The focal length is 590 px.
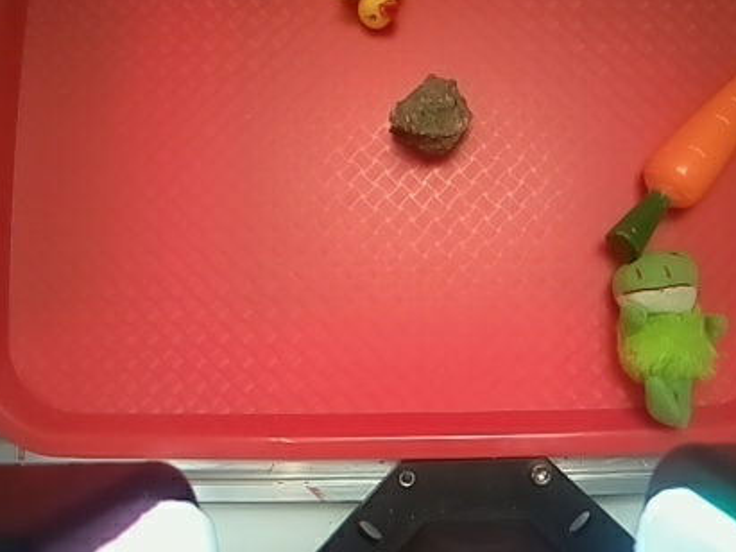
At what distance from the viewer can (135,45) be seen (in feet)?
1.030

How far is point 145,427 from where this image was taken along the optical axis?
289 millimetres

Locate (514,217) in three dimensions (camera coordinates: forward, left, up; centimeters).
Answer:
(29.0, -7.2, 2.9)

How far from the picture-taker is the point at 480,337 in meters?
0.285

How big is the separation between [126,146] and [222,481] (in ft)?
0.585

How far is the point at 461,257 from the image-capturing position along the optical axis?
0.952 ft

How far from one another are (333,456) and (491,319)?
9.9cm

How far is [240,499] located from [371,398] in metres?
0.084

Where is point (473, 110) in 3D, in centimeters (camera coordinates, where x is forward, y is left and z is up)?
(29.7, -5.3, 8.4)

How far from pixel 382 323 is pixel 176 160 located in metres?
0.135

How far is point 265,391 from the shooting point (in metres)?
0.292

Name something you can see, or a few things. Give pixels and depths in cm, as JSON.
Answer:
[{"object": "carrot", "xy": [699, 153], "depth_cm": 26.6}, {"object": "green animal", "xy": [667, 332], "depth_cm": 23.8}]

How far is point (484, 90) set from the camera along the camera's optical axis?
297 mm

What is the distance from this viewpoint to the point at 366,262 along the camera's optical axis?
29.4cm

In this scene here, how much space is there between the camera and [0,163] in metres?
0.308
